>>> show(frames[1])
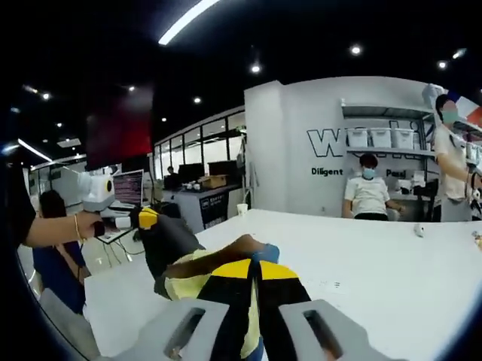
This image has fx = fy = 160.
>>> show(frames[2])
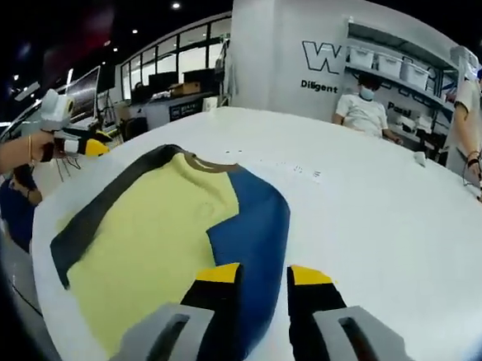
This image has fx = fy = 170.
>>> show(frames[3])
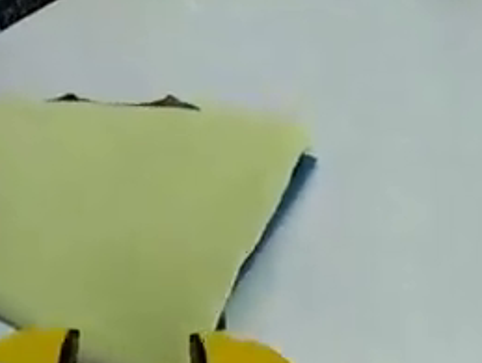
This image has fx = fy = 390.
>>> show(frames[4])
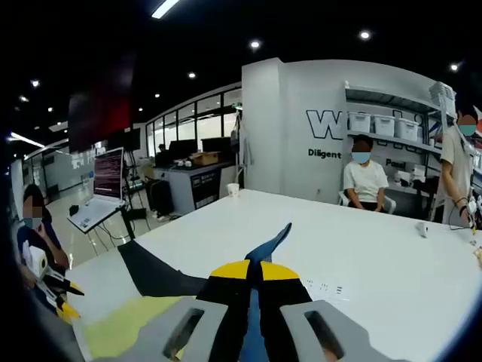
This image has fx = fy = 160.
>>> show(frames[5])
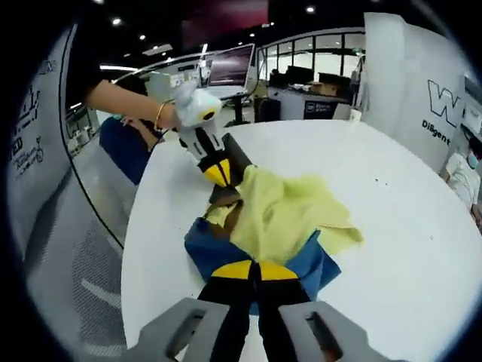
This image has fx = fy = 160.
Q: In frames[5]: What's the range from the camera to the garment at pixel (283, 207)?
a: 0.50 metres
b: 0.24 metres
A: b
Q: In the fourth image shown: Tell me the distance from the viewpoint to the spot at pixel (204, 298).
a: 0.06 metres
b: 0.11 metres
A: a
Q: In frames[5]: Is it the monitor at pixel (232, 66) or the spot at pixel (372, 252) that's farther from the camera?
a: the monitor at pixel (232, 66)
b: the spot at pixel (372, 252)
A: a
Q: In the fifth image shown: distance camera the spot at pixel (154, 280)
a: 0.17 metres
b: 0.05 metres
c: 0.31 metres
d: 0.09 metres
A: a
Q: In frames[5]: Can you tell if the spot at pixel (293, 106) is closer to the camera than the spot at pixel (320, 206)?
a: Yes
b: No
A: b
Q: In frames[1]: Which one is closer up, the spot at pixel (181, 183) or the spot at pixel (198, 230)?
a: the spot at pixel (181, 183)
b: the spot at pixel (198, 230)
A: b
